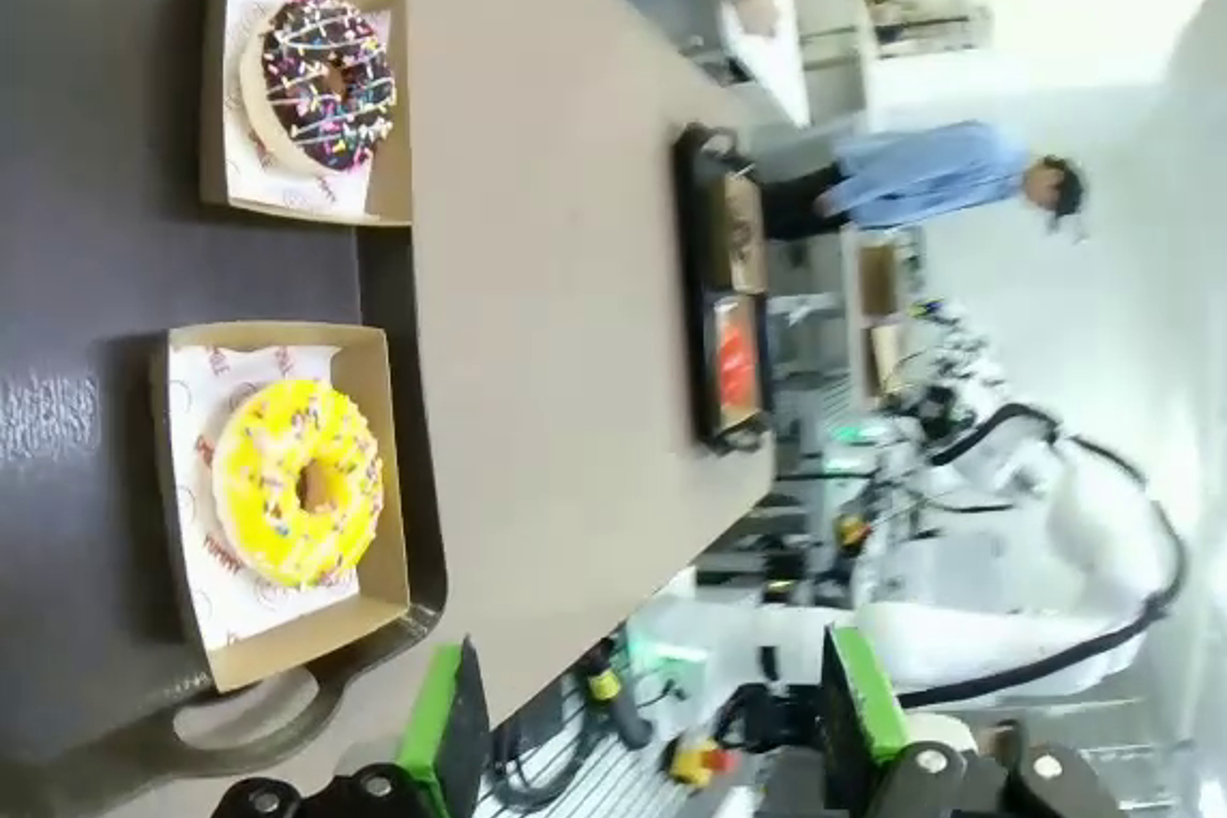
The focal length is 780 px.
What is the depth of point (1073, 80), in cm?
379.4
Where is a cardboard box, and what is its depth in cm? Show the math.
Position in the image: (736, 202)
Edge pixels: (735, 174), (738, 290)
Apparent size = sqrt((738 - 735)^2 + (290 - 174)^2) = 116 px
True size: about 15.1 cm
Distance = focal length * true size / apparent size = 780 * 15.1 / 116 = 101.5 cm
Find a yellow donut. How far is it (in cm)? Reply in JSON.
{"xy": [297, 462], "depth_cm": 31.2}
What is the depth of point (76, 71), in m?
0.232
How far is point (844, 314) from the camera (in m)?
2.736
